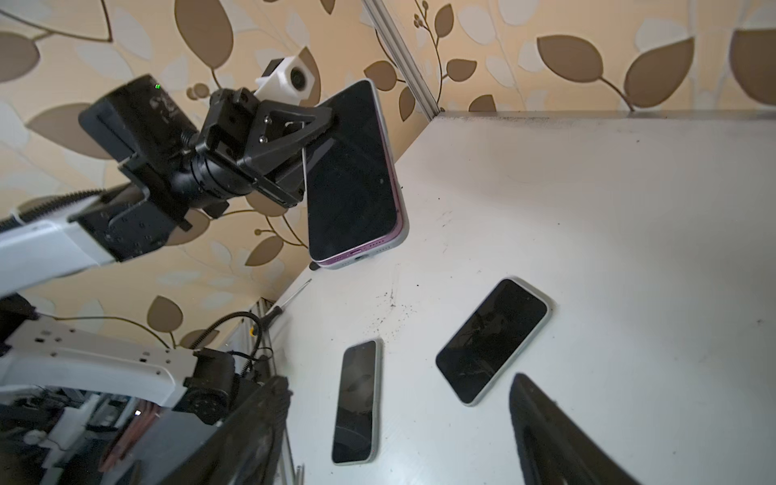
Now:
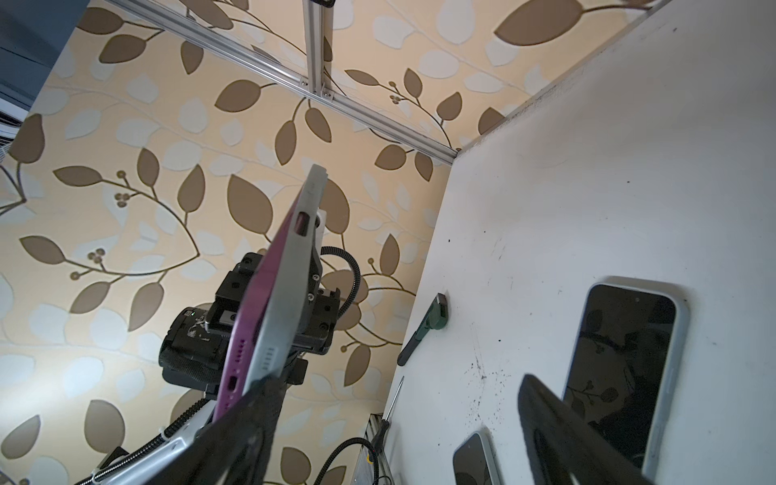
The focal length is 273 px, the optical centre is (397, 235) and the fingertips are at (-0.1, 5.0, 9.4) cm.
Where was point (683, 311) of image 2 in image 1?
[548, 315]
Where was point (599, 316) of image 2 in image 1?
[501, 296]
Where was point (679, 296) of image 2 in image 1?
[550, 305]
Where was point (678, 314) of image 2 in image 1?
[546, 315]
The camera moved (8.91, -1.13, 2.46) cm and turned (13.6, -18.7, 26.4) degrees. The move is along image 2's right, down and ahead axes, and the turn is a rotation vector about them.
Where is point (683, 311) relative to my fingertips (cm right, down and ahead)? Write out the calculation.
Match in image 1: (548, 315)
Lens distortion: small, but non-square pixels can throw off triangulation
Depth by eye ≈ 19.8 cm
Right of the camera ≈ 20.8 cm
Down from the camera ≈ 5.2 cm
From the fingertips = (right, down, depth) - fingertips = (20.8, 5.2, 19.8) - (-0.1, 5.0, 9.4) = (20.9, 0.2, 10.4) cm
Would closing now pinch that exact spot? no
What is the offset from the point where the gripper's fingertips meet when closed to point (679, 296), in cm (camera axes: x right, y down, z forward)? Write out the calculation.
Match in image 1: (550, 305)
Lens distortion: small, but non-square pixels can throw off triangulation
Depth by eye ≈ 20.8 cm
Right of the camera ≈ 21.6 cm
Down from the camera ≈ 4.3 cm
From the fingertips = (right, down, depth) - fingertips = (21.6, 4.3, 20.8) - (-0.1, 5.0, 9.4) = (21.7, -0.7, 11.4) cm
Would closing now pinch that exact spot? no
